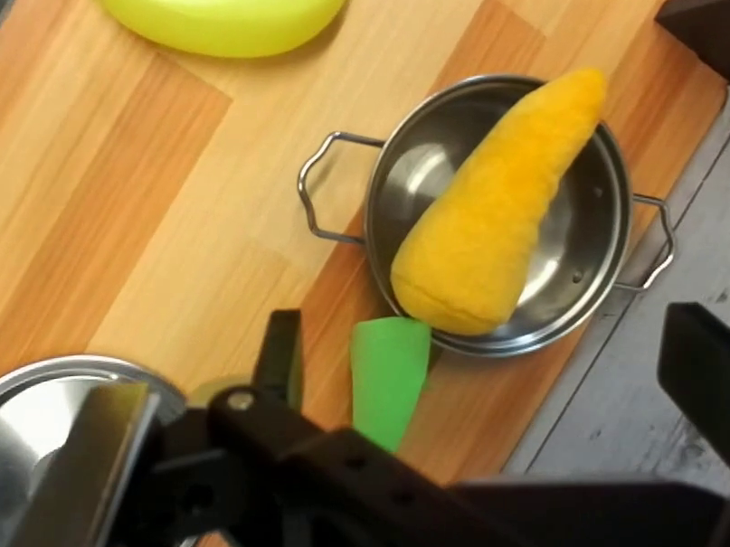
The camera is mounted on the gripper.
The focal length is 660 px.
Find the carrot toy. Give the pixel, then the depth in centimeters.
(499,212), 20.9 cm

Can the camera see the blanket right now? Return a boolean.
false

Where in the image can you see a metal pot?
(421,162)

